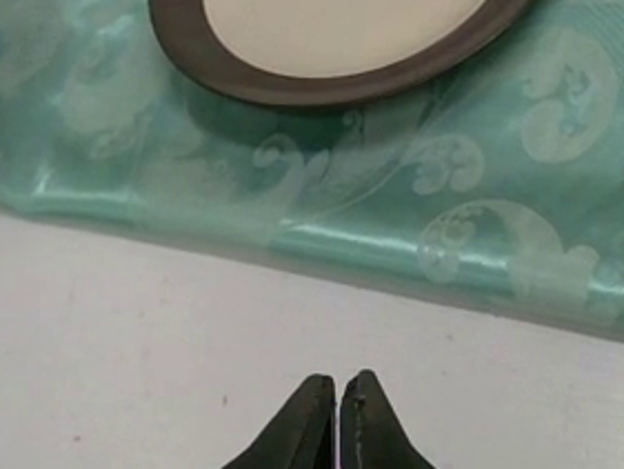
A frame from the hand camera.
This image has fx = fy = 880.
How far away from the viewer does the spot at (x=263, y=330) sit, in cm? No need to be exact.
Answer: 39
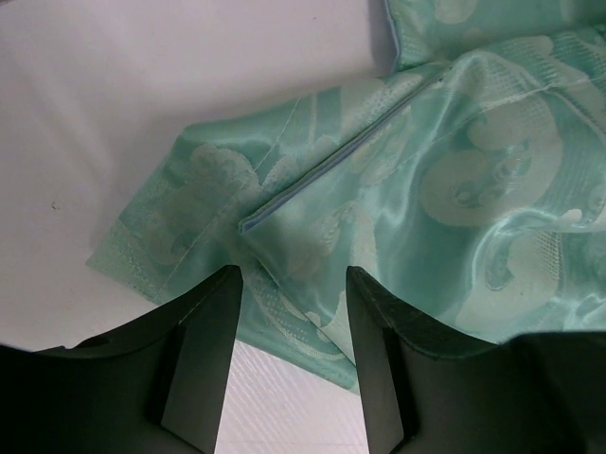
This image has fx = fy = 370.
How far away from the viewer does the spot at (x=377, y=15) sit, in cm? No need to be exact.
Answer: 17
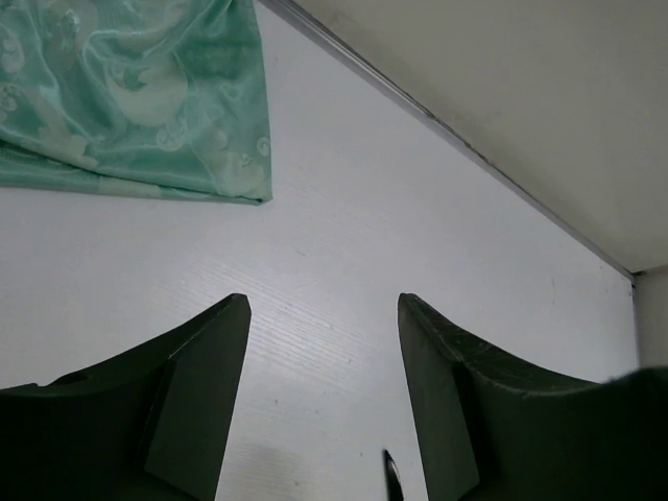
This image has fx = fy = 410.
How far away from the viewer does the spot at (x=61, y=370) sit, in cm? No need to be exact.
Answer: 29
